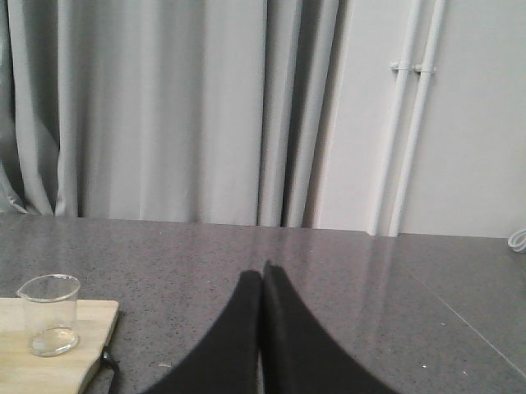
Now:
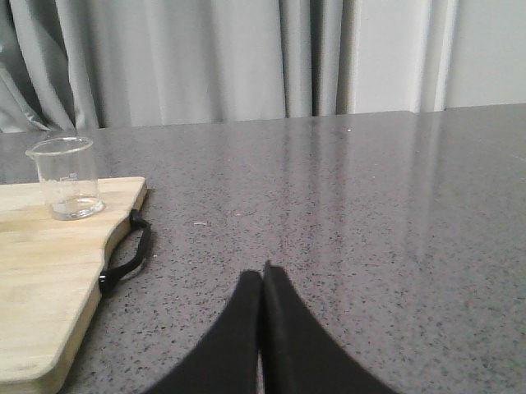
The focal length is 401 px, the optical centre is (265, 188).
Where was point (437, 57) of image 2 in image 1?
[394, 190]
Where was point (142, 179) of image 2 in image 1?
[116, 304]
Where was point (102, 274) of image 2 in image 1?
out of view
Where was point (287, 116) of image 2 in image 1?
[257, 224]
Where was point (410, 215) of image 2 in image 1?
hidden
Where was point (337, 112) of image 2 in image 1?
[303, 225]
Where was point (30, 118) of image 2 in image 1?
[12, 201]
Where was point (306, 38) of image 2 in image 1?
[282, 160]
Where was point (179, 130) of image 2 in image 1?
[155, 230]
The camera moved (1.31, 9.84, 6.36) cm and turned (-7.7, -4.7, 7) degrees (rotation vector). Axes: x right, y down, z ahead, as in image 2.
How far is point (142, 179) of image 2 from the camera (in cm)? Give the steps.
Match in image 1: (116, 304)
Lens distortion: small
Without the rotation = (116, 304) rotated by (7.7, 4.7, -7) degrees = (167, 260)
Disparity in y = 260 - 179 = 81 px
Pixels from centre = 260 - 188 = 72 px
Depth = (focal length · move down - pixels from centre · move ahead) / disparity = (401 · 9.84 - 72 · 6.36) / 81 = (3945.84 - 457.92) / 81 = 3487.92 / 81 = 43.1 cm
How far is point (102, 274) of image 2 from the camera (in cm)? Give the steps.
Match in image 1: out of view, so can't triangulate
Depth by eye ≈ 27.0 cm
